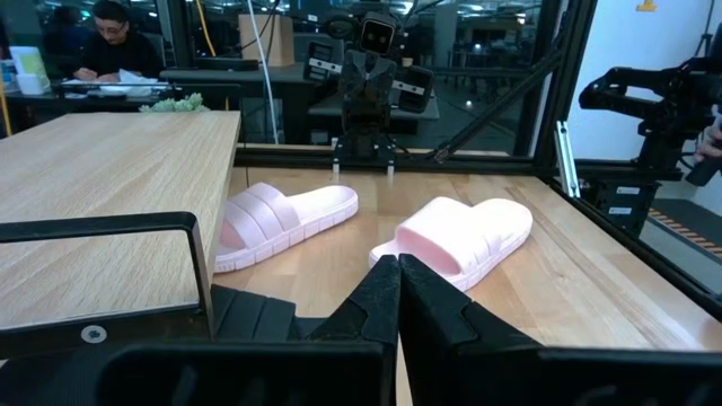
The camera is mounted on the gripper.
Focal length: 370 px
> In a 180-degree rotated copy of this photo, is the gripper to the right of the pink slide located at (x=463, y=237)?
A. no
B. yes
B
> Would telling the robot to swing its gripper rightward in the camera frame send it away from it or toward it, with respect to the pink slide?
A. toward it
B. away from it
A
